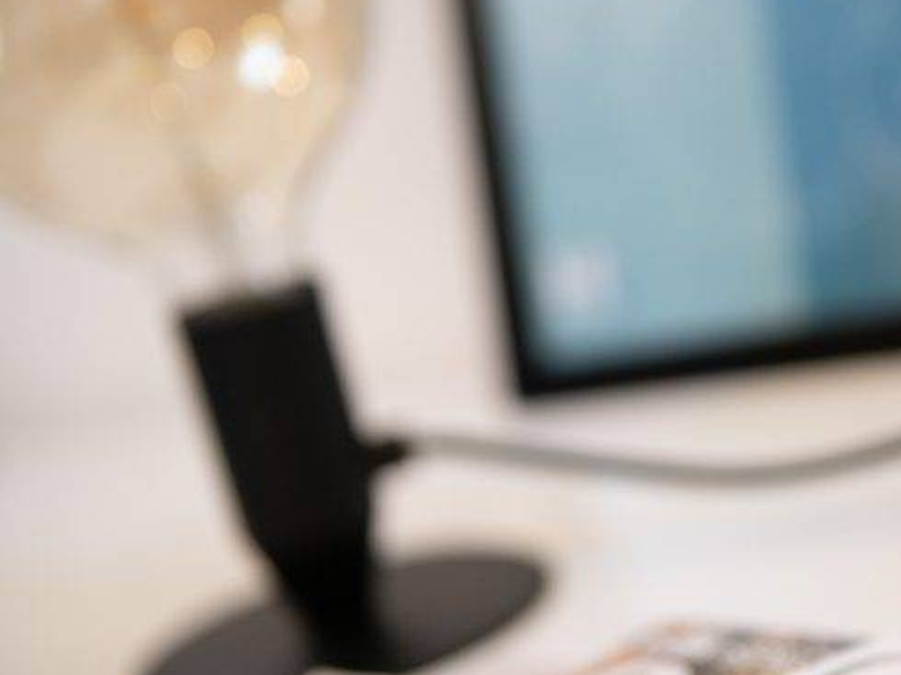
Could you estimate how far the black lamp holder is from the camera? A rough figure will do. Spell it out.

Twenty inches.

